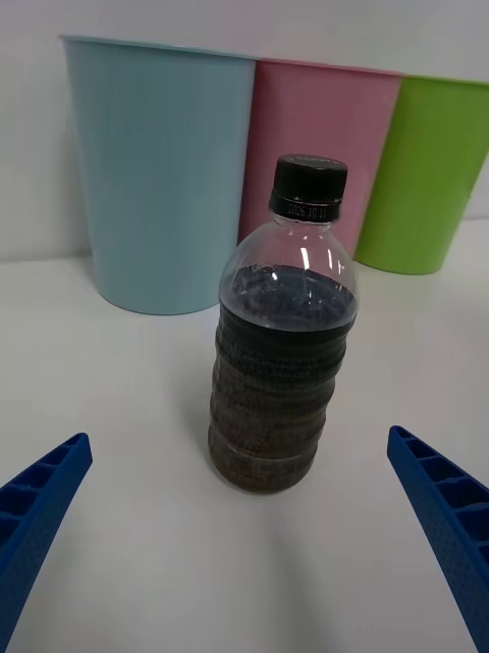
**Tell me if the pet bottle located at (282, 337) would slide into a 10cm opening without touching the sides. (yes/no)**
yes

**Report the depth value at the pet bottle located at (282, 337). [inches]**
7.1

